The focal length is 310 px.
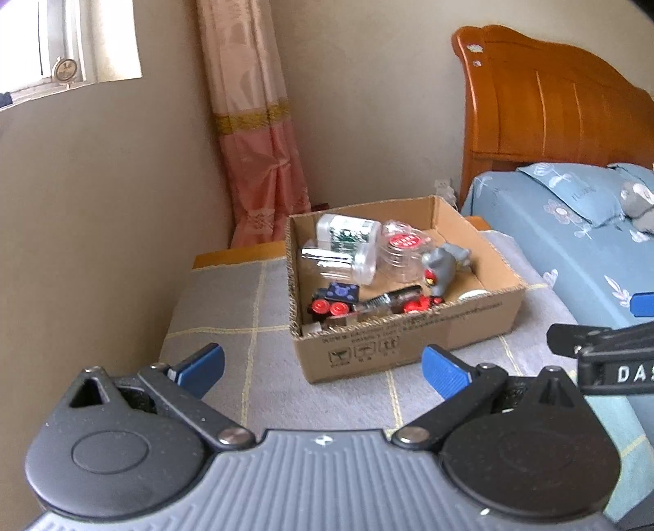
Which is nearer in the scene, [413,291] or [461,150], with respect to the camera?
[413,291]

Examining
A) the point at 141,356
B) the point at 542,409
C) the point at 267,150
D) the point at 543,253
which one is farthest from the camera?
the point at 267,150

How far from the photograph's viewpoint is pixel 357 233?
399 millimetres

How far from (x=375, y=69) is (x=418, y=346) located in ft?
3.600

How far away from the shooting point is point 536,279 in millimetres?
390

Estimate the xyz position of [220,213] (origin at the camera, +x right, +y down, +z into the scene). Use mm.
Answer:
(-310, -185, 864)

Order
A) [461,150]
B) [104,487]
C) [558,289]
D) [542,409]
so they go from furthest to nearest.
[461,150], [558,289], [542,409], [104,487]

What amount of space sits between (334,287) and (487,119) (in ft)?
3.327

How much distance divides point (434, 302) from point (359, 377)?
116mm

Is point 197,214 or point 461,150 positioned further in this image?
point 461,150

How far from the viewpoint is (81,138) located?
273mm

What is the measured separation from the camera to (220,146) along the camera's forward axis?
87.7cm

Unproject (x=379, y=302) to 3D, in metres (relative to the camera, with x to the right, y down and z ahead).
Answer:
(0.062, 0.030, 0.329)

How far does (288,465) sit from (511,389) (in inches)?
3.01

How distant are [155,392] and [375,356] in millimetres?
246

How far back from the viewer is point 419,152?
1.180 meters

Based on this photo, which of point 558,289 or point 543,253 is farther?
point 543,253

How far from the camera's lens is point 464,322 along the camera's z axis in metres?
0.286

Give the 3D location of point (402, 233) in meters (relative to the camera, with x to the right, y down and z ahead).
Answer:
(0.111, -0.058, 0.418)

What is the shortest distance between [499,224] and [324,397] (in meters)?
0.907

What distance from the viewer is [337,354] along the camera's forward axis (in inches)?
11.05

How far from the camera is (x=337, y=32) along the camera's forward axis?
2.847ft

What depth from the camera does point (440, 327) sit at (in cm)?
28.4
